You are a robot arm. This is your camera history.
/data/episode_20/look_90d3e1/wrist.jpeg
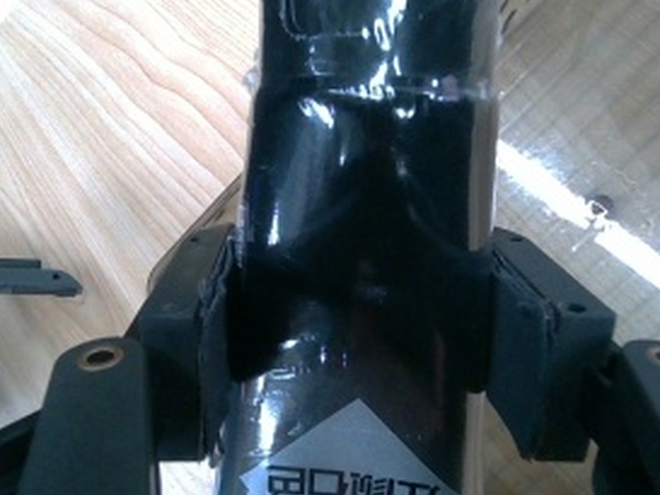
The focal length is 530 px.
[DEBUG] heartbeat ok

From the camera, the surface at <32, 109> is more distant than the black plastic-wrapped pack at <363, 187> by 8.8 inches.
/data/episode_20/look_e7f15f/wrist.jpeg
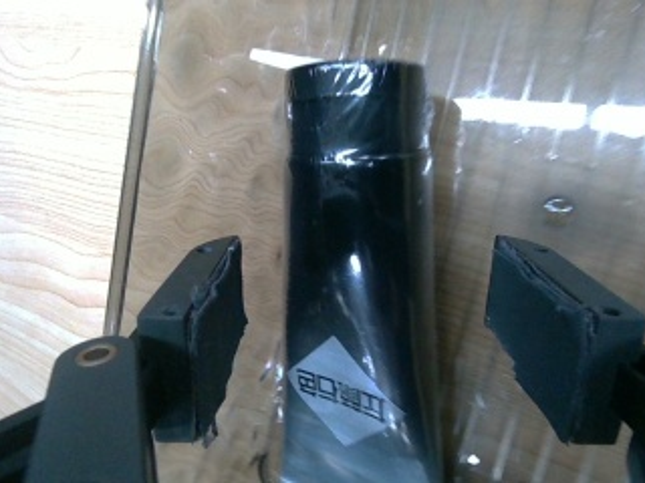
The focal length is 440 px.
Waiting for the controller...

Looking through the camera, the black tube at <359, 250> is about 4.3 inches away.
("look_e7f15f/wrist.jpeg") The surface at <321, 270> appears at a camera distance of 4.5 inches.
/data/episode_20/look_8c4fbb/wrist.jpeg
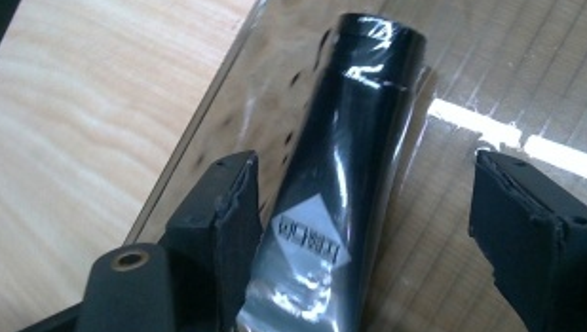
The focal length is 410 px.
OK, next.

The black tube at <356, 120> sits 6.0 inches from the camera.
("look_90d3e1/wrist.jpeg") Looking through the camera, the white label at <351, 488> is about 2.9 inches away.
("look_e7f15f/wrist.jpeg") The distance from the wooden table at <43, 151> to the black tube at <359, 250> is 7.9 inches.
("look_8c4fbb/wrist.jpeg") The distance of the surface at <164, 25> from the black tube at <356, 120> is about 6.0 inches.
